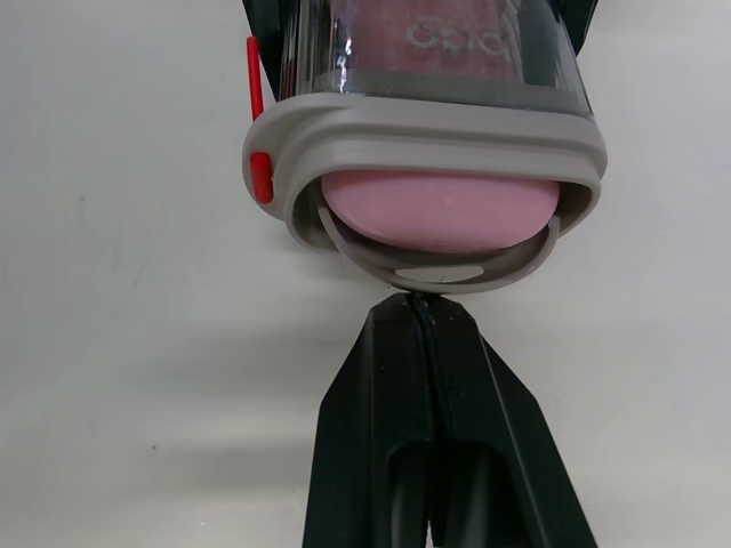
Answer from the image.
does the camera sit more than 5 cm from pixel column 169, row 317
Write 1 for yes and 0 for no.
1
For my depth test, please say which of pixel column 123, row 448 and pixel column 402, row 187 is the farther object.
pixel column 123, row 448
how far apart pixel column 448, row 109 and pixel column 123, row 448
10.3 cm
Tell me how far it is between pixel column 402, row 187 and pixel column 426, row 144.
0.8 cm
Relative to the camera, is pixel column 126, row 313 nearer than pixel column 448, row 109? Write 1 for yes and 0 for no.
0
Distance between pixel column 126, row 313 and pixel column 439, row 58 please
9.4 cm
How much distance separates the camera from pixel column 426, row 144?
7.3 cm
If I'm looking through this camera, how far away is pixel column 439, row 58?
7.7 cm
